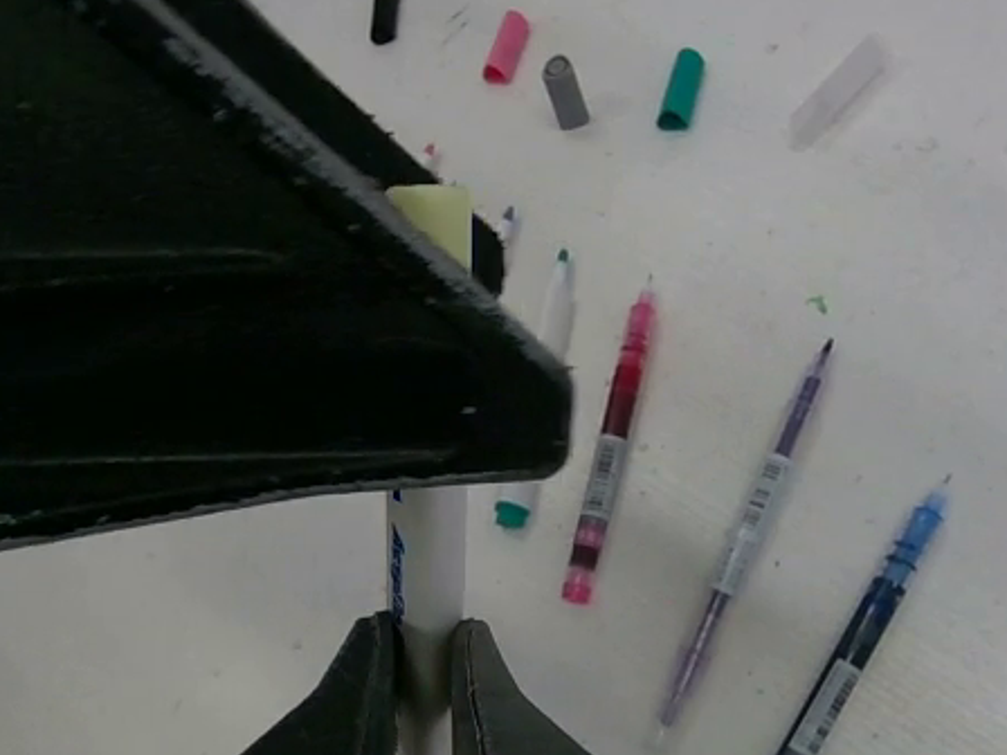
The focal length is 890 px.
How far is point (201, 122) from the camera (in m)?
0.08
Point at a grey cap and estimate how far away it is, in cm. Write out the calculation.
Position in the image: (558, 77)
Edge pixels: (553, 59), (576, 127)
Apparent span = √((576 - 553)² + (127 - 59)²) = 72 px
True span ≈ 2.8 cm
Depth = focal length · true span / apparent span = 890 · 2.8 / 72 = 34.6 cm
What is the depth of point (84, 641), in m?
0.38
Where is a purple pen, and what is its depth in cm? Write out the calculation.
Position in the image: (767, 493)
Edge pixels: (656, 737), (833, 346)
Apparent span = √((833 - 656)² + (737 - 346)²) = 429 px
True span ≈ 14.2 cm
Depth = focal length · true span / apparent span = 890 · 14.2 / 429 = 29.5 cm
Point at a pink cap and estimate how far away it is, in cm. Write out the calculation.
Position in the image: (497, 68)
Edge pixels: (494, 81), (520, 14)
Apparent span = √((520 - 494)² + (81 - 14)²) = 72 px
True span ≈ 3.3 cm
Depth = focal length · true span / apparent span = 890 · 3.3 / 72 = 40.8 cm
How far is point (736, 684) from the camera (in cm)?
27.4
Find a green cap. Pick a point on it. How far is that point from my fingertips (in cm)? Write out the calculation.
Where the fingertips would meet: at (421, 604), depth ≈ 14.9 cm
Green cap: at (684, 88), depth ≈ 34.1 cm
Ahead = object depth - fingertip depth = 34.1 - 14.9 = 19.2 cm
Right of the fingertips ≈ 10.0 cm
Down from the fingertips ≈ -17.7 cm
Straight-line distance = √(ahead² + right² + down²) = √(19.2² + 10.0² + (-17.7)²) = 28.0 cm
